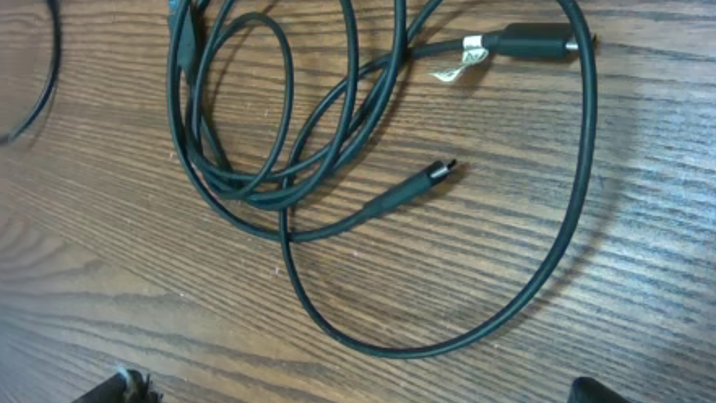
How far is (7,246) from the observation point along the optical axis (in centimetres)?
40.0

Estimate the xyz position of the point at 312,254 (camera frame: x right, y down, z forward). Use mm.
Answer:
(-18, 21, 215)

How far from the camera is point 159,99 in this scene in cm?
29.0

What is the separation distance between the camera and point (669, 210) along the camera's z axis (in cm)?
13.9

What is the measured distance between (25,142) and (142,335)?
0.682 ft

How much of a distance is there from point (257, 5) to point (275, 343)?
0.505ft

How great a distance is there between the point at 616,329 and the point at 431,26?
0.384 ft

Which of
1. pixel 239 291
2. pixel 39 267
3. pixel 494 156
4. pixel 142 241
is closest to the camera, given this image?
pixel 494 156

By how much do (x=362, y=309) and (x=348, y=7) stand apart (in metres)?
0.114

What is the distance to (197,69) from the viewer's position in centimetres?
25.9

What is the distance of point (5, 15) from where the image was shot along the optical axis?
436mm

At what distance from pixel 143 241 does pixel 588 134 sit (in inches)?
9.29

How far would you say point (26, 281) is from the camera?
375 mm

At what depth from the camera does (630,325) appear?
14.3cm

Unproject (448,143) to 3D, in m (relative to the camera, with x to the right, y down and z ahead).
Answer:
(0.031, -0.020, 0.181)

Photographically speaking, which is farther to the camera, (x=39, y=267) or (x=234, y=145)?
(x=39, y=267)

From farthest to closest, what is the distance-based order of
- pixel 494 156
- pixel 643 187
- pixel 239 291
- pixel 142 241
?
pixel 142 241 → pixel 239 291 → pixel 494 156 → pixel 643 187

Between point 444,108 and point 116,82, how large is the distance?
0.744 ft

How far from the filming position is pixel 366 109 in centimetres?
19.8

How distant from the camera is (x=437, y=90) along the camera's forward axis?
185 mm

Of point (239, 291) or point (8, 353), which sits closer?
point (239, 291)

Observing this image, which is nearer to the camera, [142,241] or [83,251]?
[142,241]

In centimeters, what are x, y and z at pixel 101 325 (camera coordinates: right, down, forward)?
(-15.0, 7.3, 30.9)
